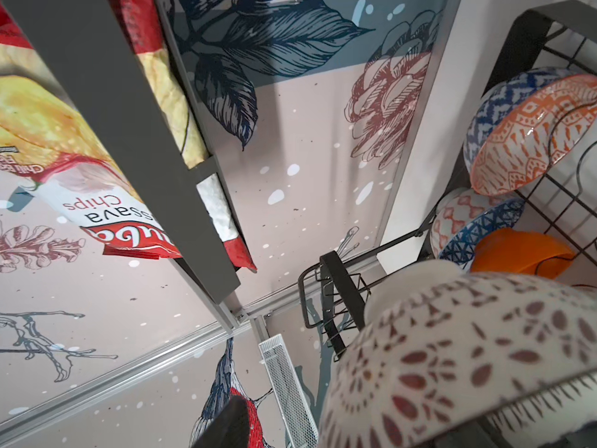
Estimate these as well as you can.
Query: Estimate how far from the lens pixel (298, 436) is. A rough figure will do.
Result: About 65 cm
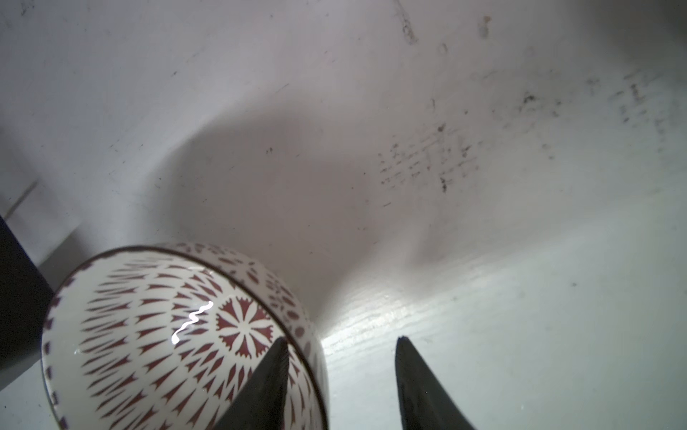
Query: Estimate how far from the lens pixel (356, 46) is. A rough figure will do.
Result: About 11 cm
